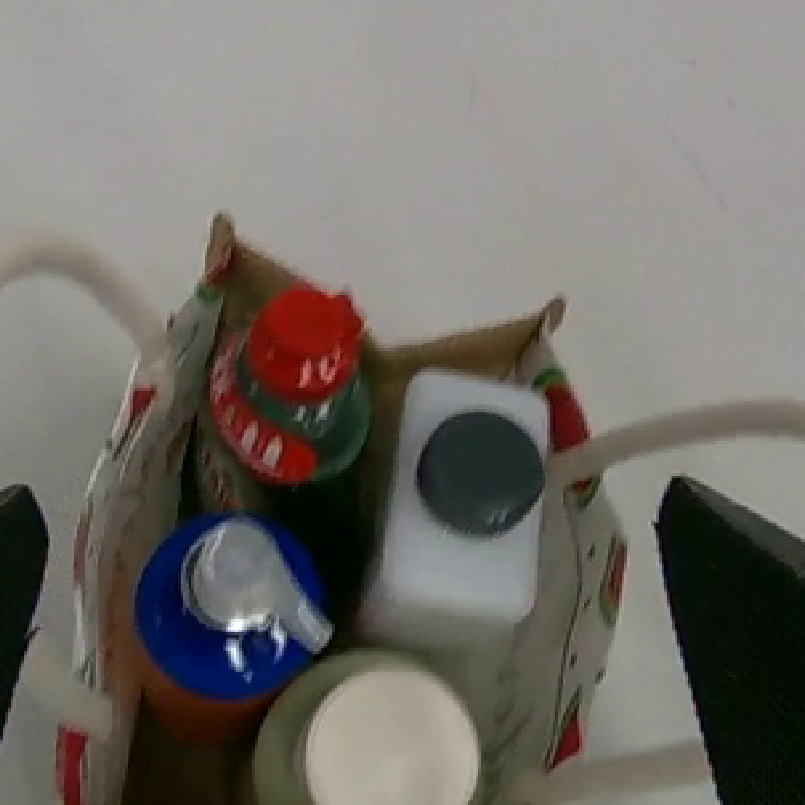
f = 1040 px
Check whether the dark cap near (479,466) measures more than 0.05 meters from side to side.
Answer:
no
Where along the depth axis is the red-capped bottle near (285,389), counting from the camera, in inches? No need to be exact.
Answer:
11 inches
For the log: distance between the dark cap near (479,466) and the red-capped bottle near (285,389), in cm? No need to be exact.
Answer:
6 centimeters
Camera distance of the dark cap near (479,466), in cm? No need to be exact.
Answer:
29 centimeters
